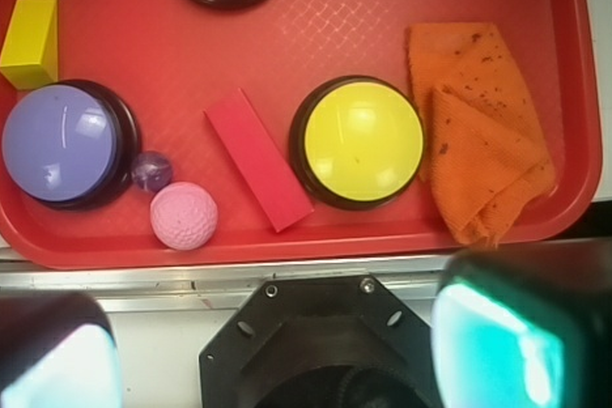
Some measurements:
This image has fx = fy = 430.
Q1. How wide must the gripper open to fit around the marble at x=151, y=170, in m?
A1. 0.024 metres

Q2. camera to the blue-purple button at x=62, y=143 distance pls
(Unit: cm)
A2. 24.7 centimetres

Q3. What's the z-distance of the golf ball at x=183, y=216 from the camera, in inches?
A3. 9.8 inches

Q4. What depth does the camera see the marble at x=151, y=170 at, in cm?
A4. 25.8 centimetres

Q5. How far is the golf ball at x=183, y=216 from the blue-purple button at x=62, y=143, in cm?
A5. 8.3 centimetres

